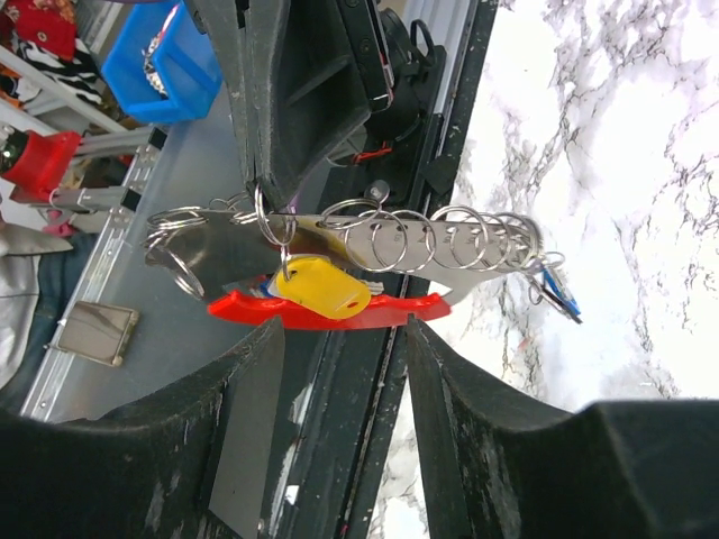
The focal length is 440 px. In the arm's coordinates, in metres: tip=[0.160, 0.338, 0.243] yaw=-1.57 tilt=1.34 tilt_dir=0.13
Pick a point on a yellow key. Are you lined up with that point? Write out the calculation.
Yellow key: at (320, 286)
Where the gripper would land if lowered straight down: (499, 410)
Gap right in the image ≈ -0.005 m
Gap up in the image ≈ 0.014 m
Image right, in the arm's axes = (cos(yaw), sin(yaw)) = (cos(-1.57), sin(-1.57)) = (0.001, -1.000)
Image up, in the arm's axes = (-sin(yaw), cos(yaw)) = (1.000, 0.001)
Move = gap right × image right + gap up × image up = -0.005 × (0.001, -1.000) + 0.014 × (1.000, 0.001) = (0.014, 0.005) m
Goal = tip + move = (0.160, 0.338) + (0.014, 0.005) = (0.174, 0.343) m
Distance to move = √(0.014² + 0.005²) = 0.015 m
Lined up (within 0.02 m)? 0.015 < 0.02, so yes
